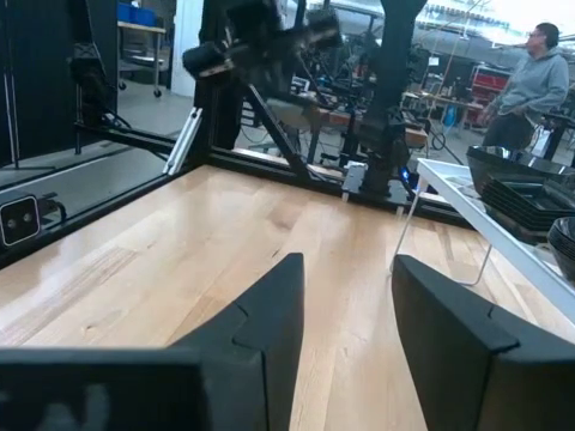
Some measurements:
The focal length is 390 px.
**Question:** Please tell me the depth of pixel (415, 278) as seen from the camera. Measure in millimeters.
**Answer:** About 86 millimeters.

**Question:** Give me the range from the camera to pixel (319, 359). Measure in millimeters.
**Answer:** About 342 millimeters.

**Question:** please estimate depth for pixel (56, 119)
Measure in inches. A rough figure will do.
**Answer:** About 85 inches.

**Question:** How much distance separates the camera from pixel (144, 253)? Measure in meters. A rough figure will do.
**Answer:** About 0.45 meters.

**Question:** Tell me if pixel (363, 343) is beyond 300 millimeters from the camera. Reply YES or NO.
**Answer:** YES.

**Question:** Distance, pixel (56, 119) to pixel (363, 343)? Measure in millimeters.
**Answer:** About 2304 millimeters.

